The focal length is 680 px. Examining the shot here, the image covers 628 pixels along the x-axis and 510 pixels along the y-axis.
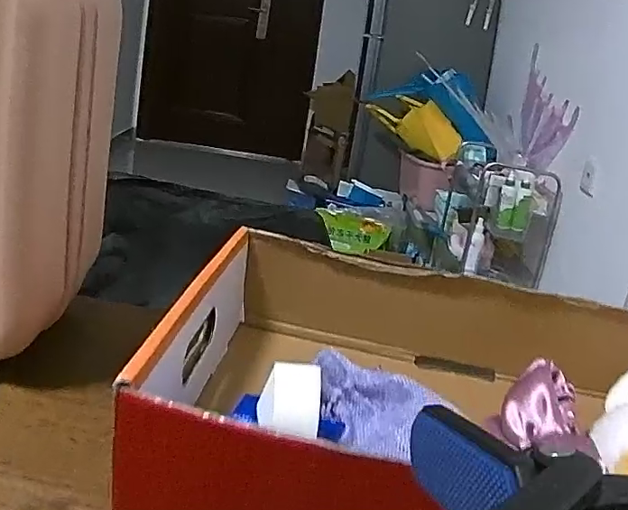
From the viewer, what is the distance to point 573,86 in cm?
189.5

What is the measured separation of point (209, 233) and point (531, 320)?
775 millimetres

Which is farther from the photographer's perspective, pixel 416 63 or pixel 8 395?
pixel 416 63

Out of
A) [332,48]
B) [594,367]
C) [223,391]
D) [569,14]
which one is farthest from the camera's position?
[332,48]

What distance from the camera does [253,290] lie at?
1.531 feet

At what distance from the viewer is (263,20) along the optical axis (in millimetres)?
4440

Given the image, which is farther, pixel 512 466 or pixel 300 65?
pixel 300 65

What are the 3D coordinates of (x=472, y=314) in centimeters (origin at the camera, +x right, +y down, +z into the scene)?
(10.9, 4.0, 45.5)

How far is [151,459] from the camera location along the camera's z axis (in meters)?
0.248

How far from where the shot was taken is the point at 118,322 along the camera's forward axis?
0.442 meters

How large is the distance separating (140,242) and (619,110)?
1.224m

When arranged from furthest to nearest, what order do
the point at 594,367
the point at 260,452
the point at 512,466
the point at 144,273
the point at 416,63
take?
the point at 416,63 → the point at 144,273 → the point at 594,367 → the point at 260,452 → the point at 512,466

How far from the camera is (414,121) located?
2.519 m

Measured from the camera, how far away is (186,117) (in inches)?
183.70

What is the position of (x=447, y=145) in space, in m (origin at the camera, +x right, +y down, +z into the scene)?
(0.490, -0.388, 2.389)

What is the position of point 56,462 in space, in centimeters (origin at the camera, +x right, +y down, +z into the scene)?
(-12.0, 10.0, 29.5)

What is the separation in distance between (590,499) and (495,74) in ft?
9.358

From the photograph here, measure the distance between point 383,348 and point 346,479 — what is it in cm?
23.2

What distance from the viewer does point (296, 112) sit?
465.5 cm

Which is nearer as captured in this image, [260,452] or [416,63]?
[260,452]

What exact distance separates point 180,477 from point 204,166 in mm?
4169

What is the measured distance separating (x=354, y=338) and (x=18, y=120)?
0.891 ft

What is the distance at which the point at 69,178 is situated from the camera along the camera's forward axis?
34.8cm
